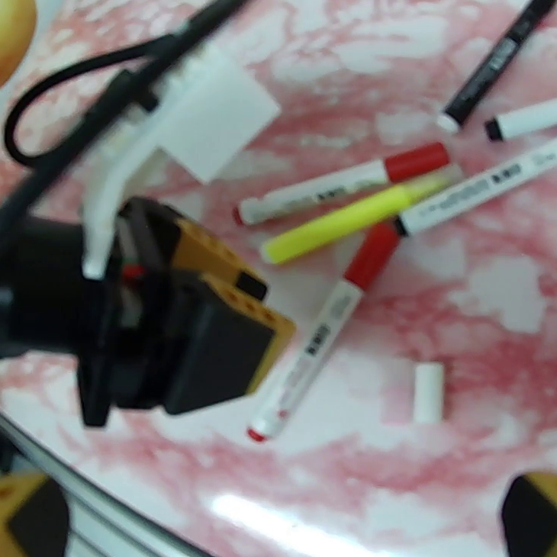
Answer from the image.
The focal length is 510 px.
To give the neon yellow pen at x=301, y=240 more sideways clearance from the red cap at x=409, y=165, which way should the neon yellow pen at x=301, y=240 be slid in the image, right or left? Left
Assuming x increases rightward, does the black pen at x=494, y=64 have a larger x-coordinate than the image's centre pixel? Yes
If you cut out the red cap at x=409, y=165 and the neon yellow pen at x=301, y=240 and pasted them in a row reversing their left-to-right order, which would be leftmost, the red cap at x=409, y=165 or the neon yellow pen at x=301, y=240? The red cap
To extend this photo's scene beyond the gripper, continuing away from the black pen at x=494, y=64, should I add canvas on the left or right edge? Left
